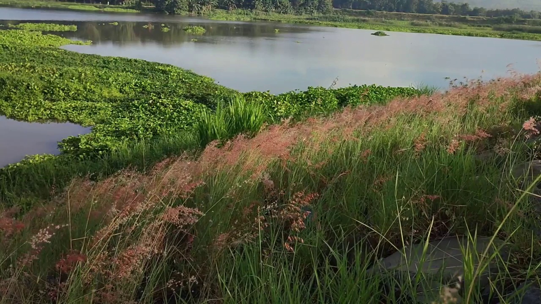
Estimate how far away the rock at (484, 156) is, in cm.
296.1
